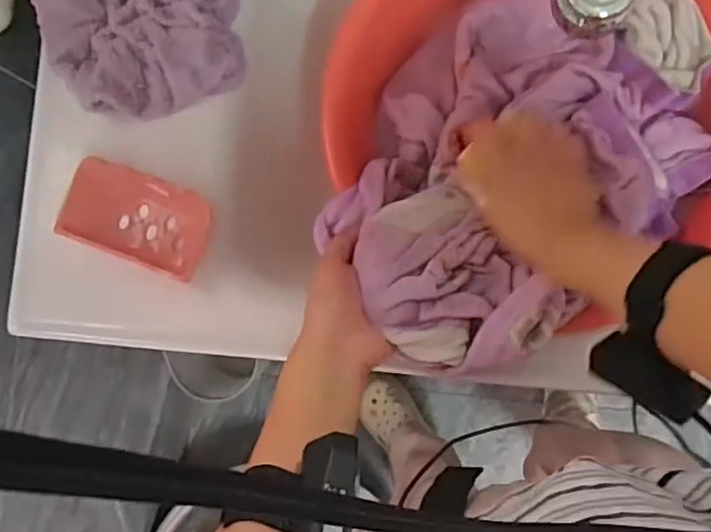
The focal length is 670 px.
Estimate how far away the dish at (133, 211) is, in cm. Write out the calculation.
Edge pixels: (67, 190), (207, 244)
Actual size ≈ 13.0 cm
Size in the image = √((207 − 67)² + (244 − 190)²) = 150 px
Distance from the camera = focal length × actual size ÷ size in the image = 670 × 13.0 ÷ 150 = 58.1 cm
